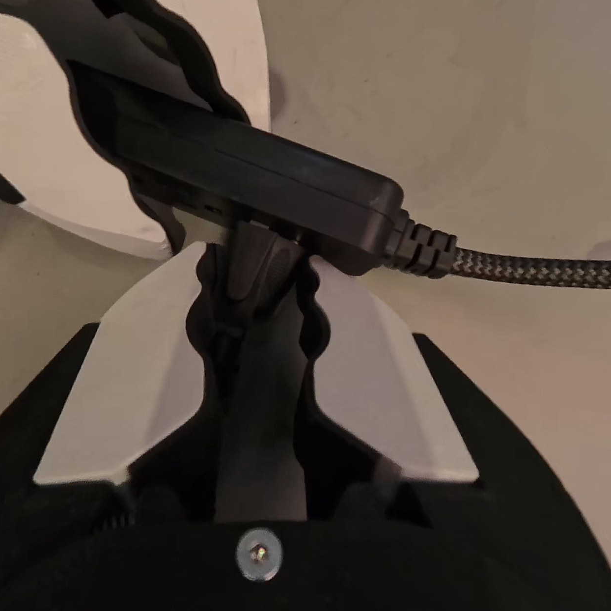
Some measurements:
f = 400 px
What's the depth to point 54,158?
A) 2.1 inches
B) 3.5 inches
B

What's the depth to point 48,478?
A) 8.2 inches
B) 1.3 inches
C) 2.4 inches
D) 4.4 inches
C

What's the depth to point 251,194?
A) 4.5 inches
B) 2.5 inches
A

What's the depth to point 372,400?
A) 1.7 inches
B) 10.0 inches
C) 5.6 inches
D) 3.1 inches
D

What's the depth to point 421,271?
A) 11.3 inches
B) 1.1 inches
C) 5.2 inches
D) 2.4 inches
C

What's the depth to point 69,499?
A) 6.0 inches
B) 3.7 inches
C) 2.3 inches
C

